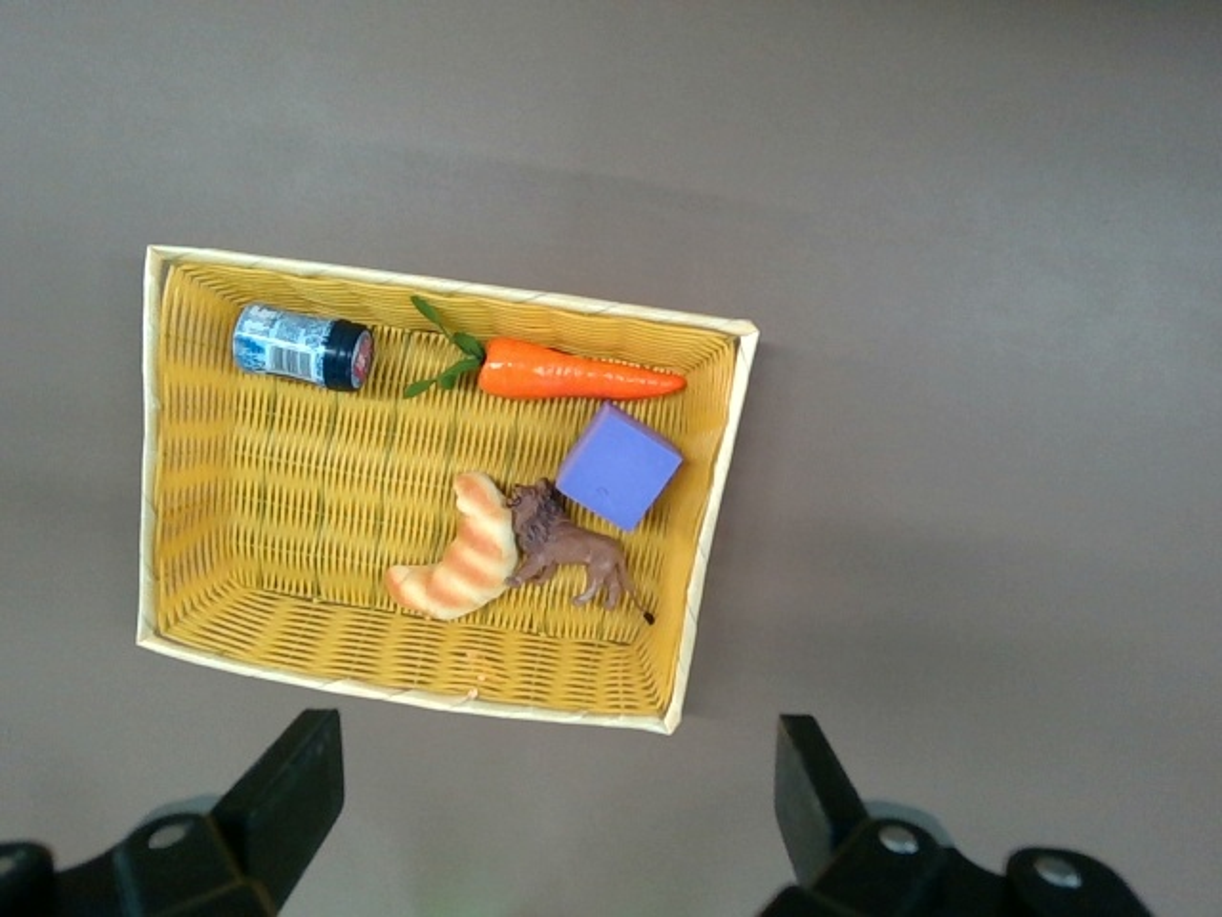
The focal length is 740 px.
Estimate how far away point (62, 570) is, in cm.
57.1
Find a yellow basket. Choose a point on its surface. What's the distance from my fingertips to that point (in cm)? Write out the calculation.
Where the fingertips would meet: at (567, 730), depth ≈ 16.4 cm
Yellow basket: at (170, 459), depth ≈ 50.6 cm
Forward = object depth - fingertip depth = 50.6 - 16.4 = 34.2 cm
Right of the fingertips ≈ -29.6 cm
Down from the fingertips ≈ -6.1 cm
Straight-line distance = √(forward² + right² + down²) = √(34.2² + (-29.6)² + (-6.1)²) = 45.6 cm
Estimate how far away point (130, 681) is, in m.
0.59
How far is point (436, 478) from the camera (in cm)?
55.4
